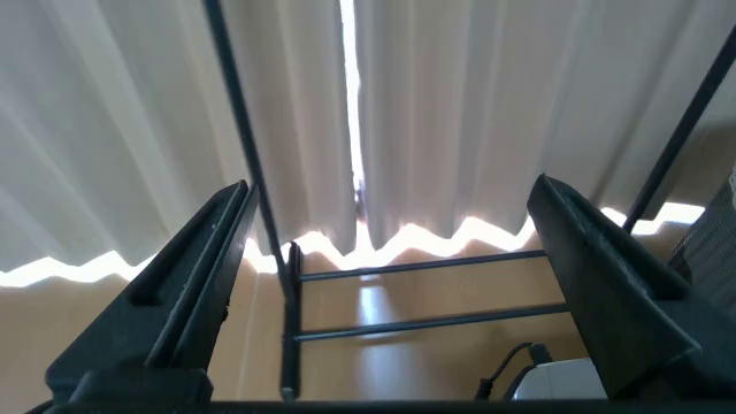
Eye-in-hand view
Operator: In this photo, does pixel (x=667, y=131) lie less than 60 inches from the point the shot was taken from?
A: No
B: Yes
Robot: B
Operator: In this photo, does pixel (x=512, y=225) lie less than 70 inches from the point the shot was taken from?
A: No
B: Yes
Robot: B
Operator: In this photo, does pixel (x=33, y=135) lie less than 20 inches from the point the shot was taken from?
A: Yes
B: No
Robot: B
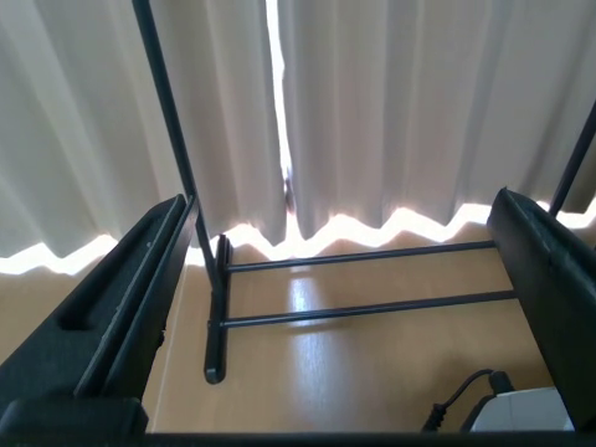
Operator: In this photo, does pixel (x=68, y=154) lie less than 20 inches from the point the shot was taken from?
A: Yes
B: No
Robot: B
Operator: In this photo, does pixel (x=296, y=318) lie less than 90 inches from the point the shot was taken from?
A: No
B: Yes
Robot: B
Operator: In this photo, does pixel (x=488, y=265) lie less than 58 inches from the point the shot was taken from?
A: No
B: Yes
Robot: B
